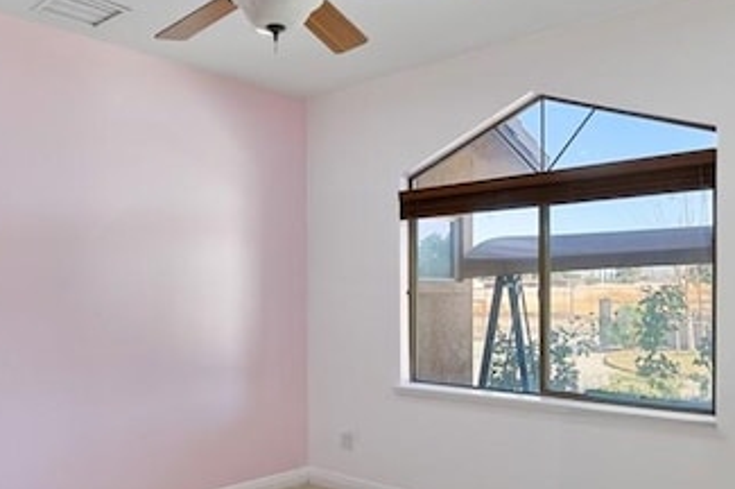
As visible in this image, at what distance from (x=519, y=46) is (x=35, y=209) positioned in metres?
2.59

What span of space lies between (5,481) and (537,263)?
114 inches

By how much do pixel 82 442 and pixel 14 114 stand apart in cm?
166

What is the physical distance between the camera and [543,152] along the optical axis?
375cm

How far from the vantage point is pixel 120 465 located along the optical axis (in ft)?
11.6

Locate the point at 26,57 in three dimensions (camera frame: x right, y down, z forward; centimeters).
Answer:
(-165, -89, 331)

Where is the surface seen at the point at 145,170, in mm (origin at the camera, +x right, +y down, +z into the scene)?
(-1236, -398, 3784)

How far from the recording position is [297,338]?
4.57 metres

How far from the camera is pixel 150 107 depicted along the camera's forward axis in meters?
3.83

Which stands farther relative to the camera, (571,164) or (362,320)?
(362,320)

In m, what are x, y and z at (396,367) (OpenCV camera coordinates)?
(0.17, 0.76, 4.15)

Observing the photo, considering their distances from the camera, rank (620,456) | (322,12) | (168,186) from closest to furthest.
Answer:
1. (322,12)
2. (620,456)
3. (168,186)

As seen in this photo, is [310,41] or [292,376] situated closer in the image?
[310,41]

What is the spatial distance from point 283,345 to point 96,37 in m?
2.13

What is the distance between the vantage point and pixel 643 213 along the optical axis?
11.2 ft

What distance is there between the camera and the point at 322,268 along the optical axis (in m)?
4.58

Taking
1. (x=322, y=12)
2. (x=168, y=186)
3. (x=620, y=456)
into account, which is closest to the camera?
(x=322, y=12)

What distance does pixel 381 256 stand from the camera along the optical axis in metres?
4.26

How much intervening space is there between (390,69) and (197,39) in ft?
3.79

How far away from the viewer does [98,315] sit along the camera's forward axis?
11.5 feet

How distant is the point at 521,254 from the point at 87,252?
2.32 meters

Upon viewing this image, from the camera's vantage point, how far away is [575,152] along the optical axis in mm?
3620

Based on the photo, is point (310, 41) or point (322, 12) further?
point (310, 41)
